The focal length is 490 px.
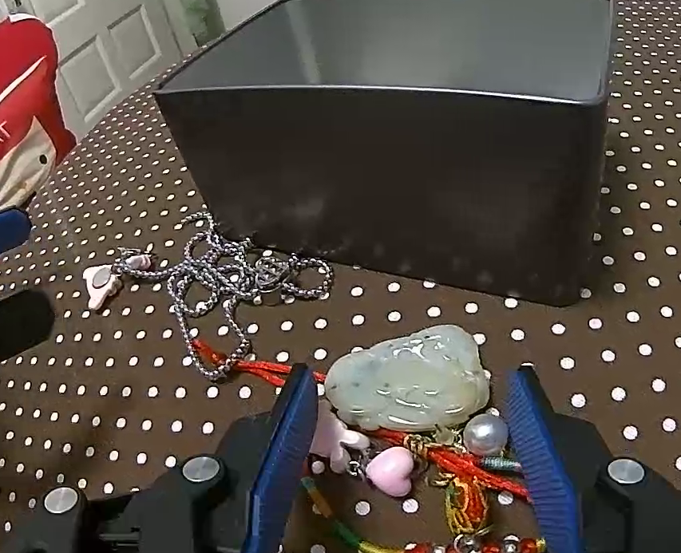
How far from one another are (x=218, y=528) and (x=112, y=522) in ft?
0.064

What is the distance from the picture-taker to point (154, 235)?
0.699 feet

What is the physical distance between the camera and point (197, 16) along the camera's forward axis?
2.143 meters

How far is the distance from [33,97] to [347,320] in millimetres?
941

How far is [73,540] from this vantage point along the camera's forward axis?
0.189ft

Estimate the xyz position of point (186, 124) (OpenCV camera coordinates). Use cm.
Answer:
(-5.2, -4.9, 15.3)

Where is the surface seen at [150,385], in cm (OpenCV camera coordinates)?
(-6.5, 3.7, 15.7)

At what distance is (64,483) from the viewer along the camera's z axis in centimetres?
13.9

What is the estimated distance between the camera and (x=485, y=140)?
10.8 centimetres

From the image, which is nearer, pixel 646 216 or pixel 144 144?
pixel 646 216

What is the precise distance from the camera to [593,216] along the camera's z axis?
115 mm

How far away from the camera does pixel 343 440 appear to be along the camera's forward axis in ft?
0.398

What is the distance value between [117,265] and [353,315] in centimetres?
10.9

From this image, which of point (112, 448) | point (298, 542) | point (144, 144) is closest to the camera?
point (298, 542)

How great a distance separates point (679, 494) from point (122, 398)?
0.162 meters

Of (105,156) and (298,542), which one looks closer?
(298,542)

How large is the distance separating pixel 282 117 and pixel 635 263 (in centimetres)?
11.8

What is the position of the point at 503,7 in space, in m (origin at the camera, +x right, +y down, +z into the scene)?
(0.056, -0.097, 0.151)

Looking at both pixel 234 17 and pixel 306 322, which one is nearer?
pixel 306 322

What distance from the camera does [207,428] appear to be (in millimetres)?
142

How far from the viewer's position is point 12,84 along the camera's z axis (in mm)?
762

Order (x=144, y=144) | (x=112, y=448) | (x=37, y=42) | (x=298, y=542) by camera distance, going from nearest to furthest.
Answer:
1. (x=298, y=542)
2. (x=112, y=448)
3. (x=144, y=144)
4. (x=37, y=42)

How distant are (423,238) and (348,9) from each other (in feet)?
0.342
